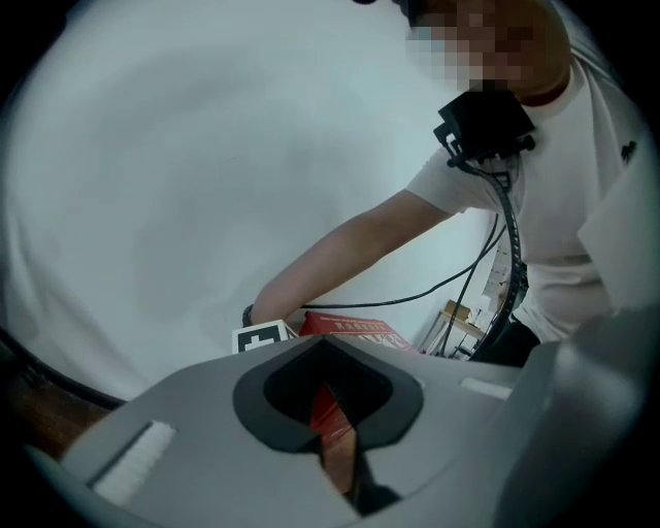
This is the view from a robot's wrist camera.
The depth of the point at x=317, y=304 is 36 centimeters.
The point at x=358, y=359 has a depth from the camera of 7 centimeters.
The z-distance from the camera to the point at x=354, y=360 is 8 centimeters.
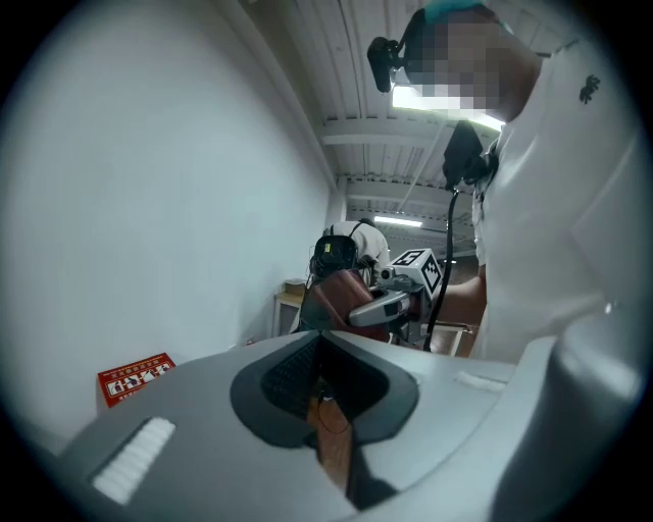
The depth of the point at x=208, y=261 is 70 centimeters.
The point at x=333, y=263 has a depth from the camera of 85 centimeters.
The z-distance from the camera to the point at x=328, y=126 is 163 centimeters.
